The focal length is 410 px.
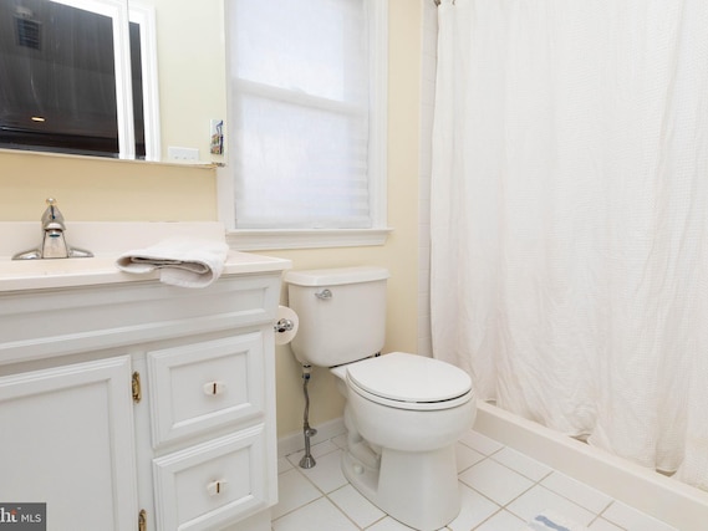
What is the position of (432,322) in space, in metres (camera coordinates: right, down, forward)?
(0.37, 0.27, 1.92)

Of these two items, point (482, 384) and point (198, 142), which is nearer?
point (198, 142)

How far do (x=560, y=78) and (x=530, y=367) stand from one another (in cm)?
106

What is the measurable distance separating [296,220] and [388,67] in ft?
2.58

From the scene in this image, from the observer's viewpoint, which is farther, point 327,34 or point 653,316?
point 327,34

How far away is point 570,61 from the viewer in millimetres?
1388

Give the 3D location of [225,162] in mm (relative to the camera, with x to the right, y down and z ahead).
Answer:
(-415, -335, 1327)

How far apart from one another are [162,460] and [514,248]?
1.35 meters

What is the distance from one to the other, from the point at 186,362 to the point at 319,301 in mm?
580

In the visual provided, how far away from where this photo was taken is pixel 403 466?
1253 mm

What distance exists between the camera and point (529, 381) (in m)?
1.59

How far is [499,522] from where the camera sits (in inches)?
48.5

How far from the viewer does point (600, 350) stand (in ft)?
4.54

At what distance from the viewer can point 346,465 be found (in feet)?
4.90

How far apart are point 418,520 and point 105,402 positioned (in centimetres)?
93

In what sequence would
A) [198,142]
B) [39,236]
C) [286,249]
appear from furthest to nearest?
[286,249]
[198,142]
[39,236]

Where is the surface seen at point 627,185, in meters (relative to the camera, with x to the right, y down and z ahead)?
(0.85, -0.25, 1.26)

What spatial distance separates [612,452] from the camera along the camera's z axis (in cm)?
135

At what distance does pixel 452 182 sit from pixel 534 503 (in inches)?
50.1

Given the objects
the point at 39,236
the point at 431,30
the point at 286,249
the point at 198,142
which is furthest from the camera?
the point at 431,30

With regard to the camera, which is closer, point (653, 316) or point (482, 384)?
point (653, 316)

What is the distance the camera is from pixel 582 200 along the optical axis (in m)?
1.39

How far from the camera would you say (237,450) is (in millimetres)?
1020
